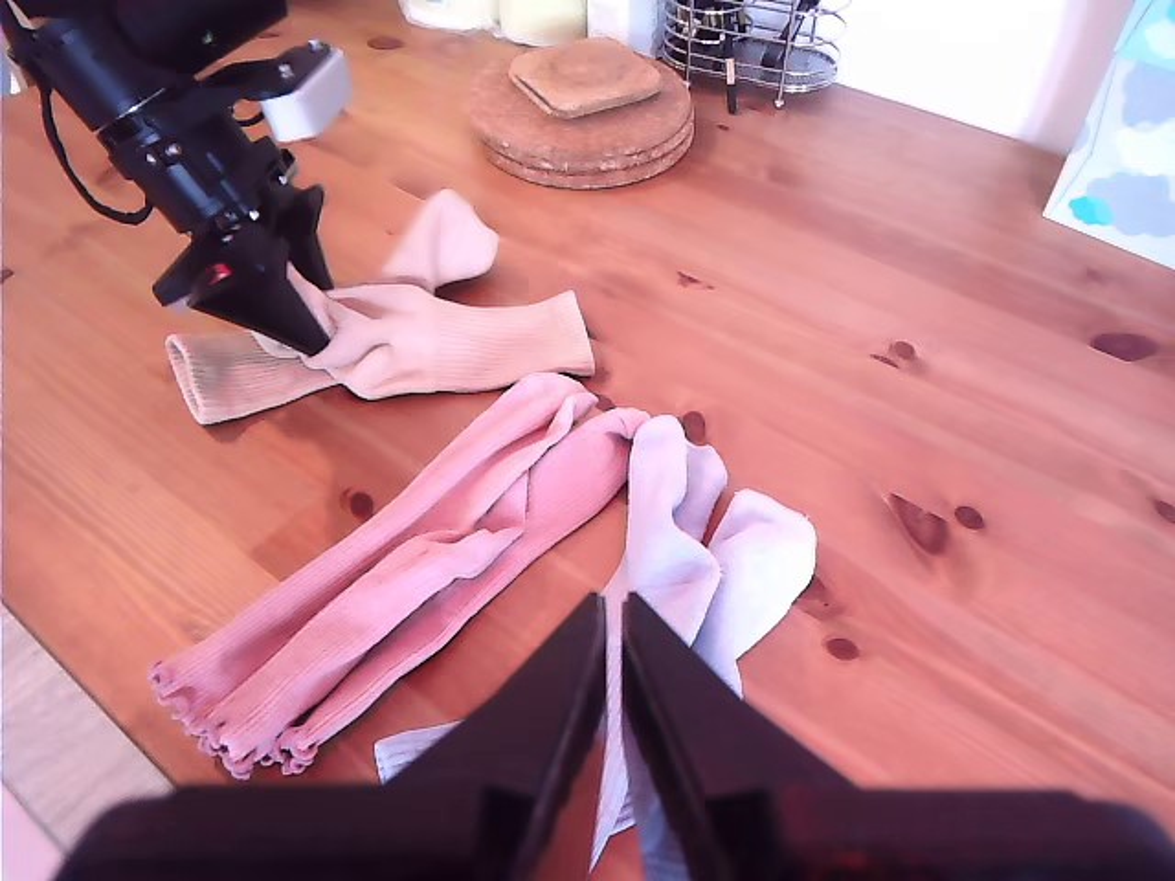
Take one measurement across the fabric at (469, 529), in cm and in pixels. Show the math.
Real size ≈ 24.0 cm
Edges: (199, 741), (623, 410)
Size in pixels = √((623 - 199)² + (741 - 410)²) = 538 px
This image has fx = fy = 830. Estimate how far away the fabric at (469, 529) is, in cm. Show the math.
Distance = focal length × real size / size in pixels = 830 × 24.0 / 538 = 37.0 cm
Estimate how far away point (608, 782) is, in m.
0.31
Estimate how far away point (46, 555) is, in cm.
40.5
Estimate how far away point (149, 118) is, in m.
0.39
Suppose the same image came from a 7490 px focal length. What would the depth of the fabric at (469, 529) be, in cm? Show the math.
Distance = focal length × real size / size in pixels = 7490 × 24.0 / 538 = 334.1 cm
